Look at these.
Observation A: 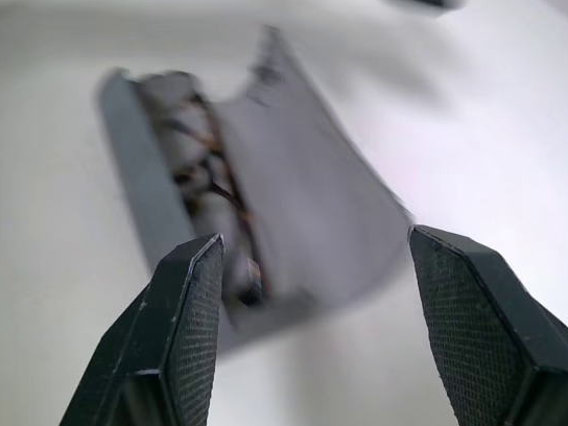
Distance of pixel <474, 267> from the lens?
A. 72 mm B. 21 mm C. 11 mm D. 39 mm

A.

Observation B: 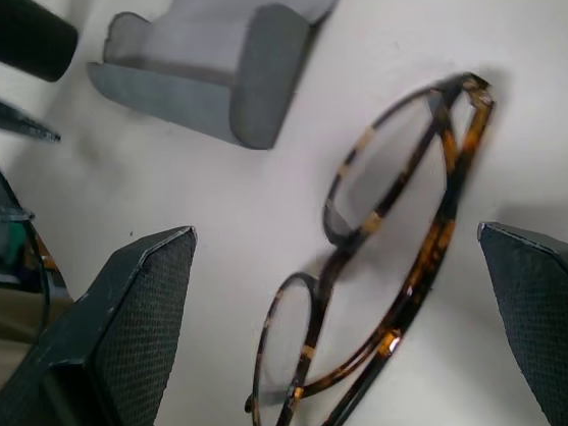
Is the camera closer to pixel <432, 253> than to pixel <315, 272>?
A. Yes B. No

A.

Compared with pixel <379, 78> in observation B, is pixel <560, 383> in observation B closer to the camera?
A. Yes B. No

A.

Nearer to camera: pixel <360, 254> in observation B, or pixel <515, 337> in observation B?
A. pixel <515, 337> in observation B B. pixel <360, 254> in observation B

A.

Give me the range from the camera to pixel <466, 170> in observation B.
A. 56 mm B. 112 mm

B.

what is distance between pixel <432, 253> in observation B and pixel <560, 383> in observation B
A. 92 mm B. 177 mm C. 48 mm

C.

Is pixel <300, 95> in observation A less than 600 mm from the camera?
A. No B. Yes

B.

